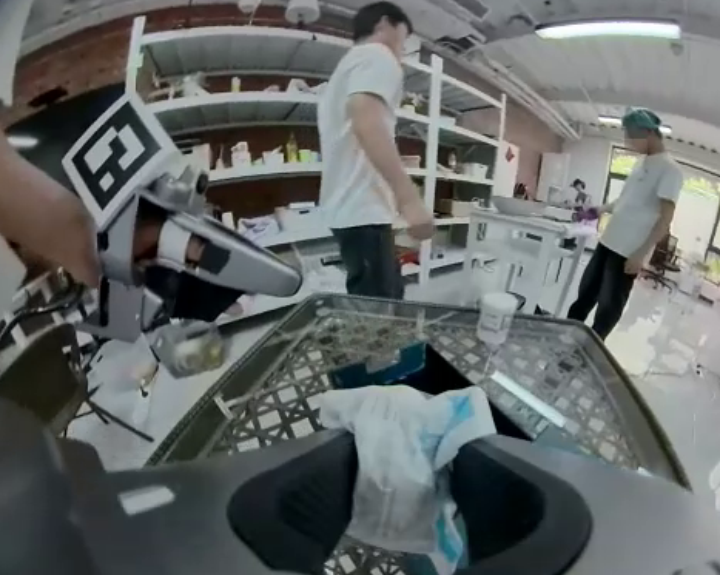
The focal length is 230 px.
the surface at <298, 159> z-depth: 1.4 m
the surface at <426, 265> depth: 2.1 m
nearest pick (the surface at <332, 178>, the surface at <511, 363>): the surface at <511, 363>
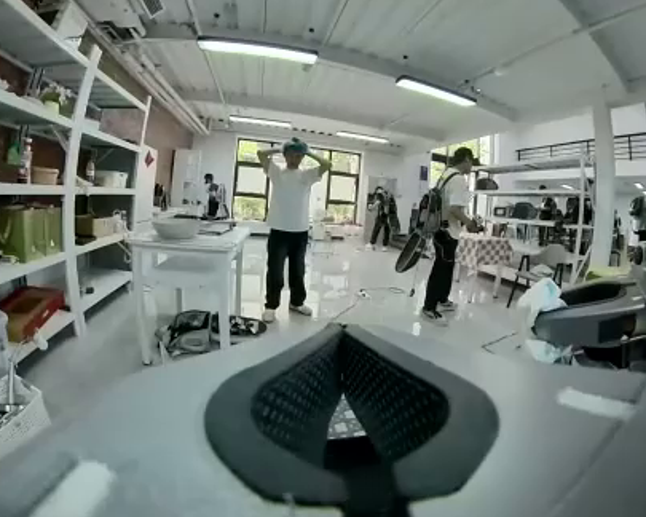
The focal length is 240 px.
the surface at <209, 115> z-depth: 4.2 m
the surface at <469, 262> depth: 2.7 m
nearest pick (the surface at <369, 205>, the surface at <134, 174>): the surface at <134, 174>
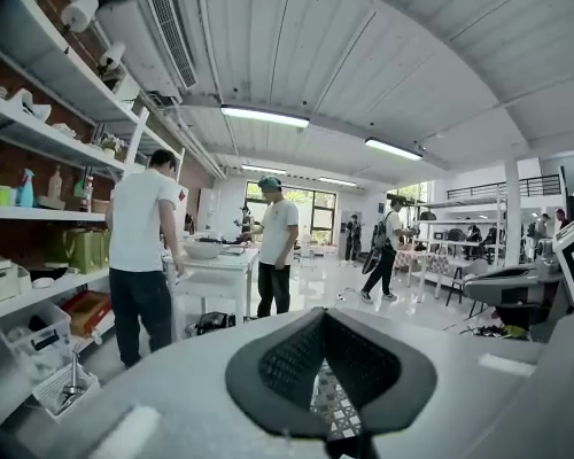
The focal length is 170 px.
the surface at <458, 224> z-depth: 2.5 m
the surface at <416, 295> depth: 2.5 m
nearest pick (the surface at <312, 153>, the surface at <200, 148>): the surface at <200, 148>
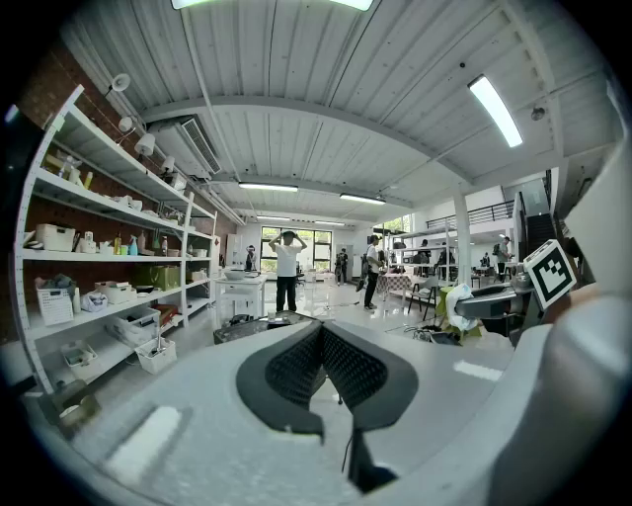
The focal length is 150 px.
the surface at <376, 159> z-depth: 2.4 m
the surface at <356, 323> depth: 2.4 m
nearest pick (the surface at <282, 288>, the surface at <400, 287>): the surface at <282, 288>
